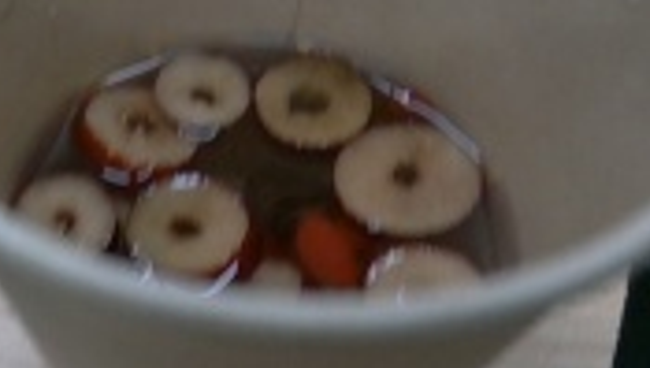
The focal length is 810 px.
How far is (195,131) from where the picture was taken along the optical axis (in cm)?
10.8

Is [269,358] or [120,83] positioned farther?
[120,83]

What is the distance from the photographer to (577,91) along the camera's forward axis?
0.094 meters

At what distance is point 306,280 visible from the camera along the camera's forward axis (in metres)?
0.098

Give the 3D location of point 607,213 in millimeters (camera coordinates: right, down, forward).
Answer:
(27, 3, 85)

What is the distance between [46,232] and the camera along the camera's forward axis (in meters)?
0.096

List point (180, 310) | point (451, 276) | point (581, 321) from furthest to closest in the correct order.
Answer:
point (581, 321), point (451, 276), point (180, 310)

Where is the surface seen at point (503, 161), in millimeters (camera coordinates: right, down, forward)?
(22, -3, 107)

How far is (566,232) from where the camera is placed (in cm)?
9.2

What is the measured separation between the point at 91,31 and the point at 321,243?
0.137 feet

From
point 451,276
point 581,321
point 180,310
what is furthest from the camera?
point 581,321

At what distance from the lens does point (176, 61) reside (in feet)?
0.377

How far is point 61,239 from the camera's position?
0.315 ft

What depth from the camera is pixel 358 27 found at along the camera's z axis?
0.383ft

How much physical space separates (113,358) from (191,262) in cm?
3.6

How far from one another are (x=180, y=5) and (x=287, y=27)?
0.053 ft

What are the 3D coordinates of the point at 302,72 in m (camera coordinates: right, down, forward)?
(-0.004, -0.016, 0.116)

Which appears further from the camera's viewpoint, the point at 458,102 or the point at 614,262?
the point at 458,102

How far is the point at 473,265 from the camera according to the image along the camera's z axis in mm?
100

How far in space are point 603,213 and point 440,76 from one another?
0.035 metres

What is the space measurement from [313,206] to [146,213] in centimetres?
2.1

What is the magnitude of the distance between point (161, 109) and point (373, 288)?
0.038 metres

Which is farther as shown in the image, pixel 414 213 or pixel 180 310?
pixel 414 213
